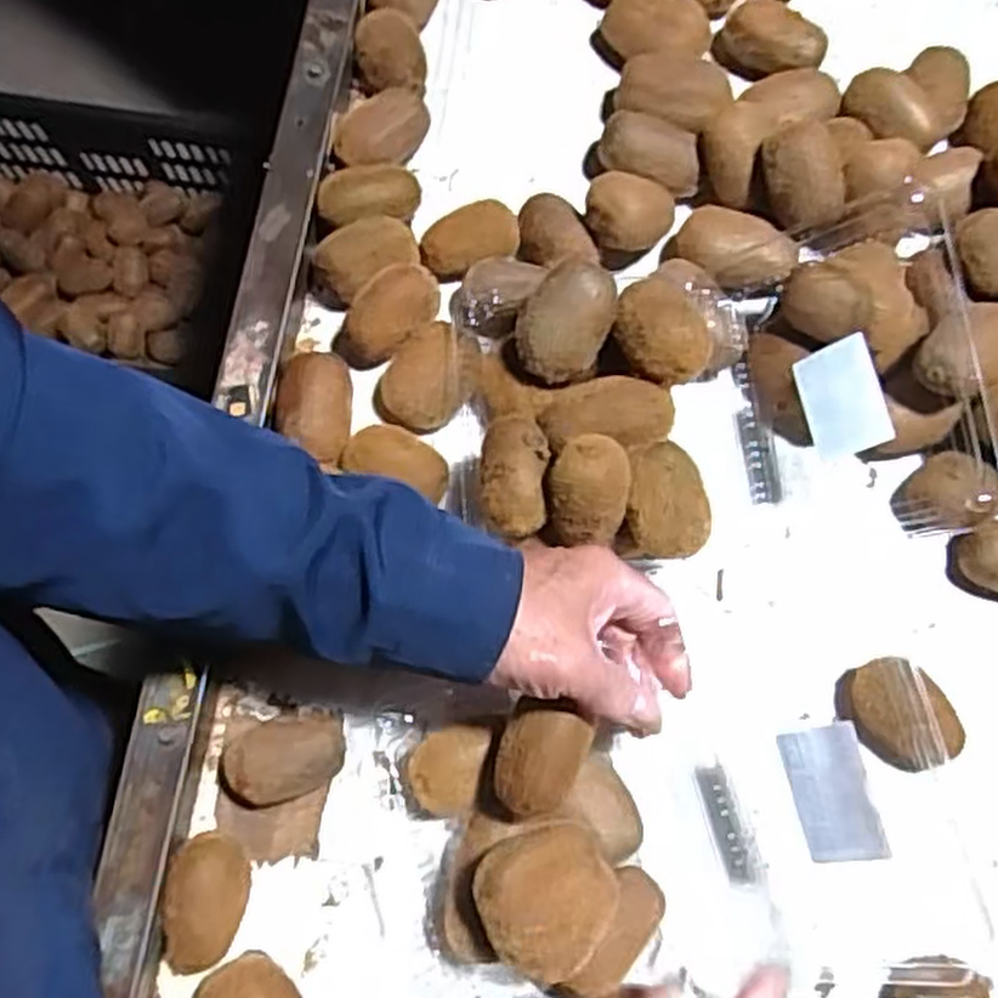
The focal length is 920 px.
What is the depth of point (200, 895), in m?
0.42
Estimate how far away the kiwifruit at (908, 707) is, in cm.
49.4
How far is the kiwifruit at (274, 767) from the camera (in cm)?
45.5
